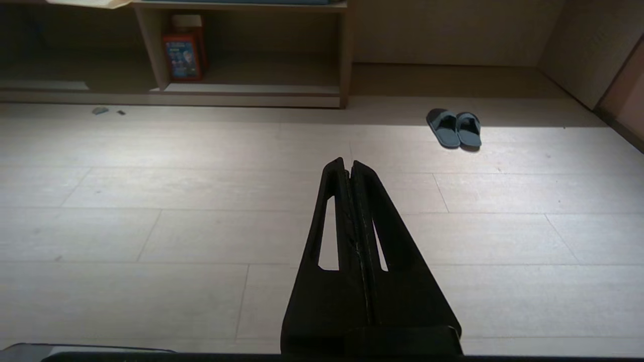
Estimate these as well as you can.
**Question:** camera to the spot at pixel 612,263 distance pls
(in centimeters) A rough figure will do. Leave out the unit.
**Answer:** 90

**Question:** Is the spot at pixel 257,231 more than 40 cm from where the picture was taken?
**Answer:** yes

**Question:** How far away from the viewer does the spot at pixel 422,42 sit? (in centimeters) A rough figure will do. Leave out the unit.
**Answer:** 182

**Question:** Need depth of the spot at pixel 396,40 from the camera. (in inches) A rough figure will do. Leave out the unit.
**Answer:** 71

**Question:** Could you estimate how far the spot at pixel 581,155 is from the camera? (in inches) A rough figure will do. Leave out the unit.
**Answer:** 51

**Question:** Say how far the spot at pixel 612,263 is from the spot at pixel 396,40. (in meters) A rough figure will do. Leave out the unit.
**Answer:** 1.42

